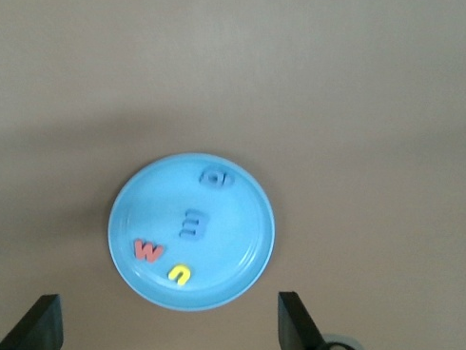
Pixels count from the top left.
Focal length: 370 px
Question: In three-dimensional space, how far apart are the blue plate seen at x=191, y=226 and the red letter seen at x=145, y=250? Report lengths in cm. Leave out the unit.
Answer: 6.3

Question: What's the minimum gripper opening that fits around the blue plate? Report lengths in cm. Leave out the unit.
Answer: 19.7

